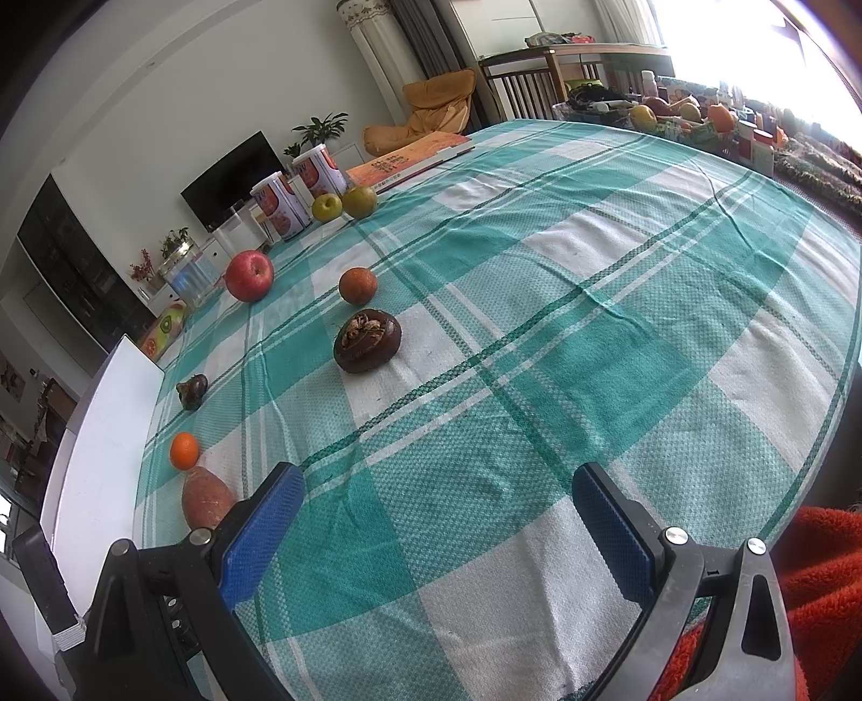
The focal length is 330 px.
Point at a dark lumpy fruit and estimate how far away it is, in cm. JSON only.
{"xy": [367, 341], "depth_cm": 20.7}
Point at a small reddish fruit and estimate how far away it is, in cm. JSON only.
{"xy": [357, 285], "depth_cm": 26.2}
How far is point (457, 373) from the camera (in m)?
0.19
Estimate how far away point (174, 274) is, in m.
0.45
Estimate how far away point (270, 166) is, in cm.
215.0
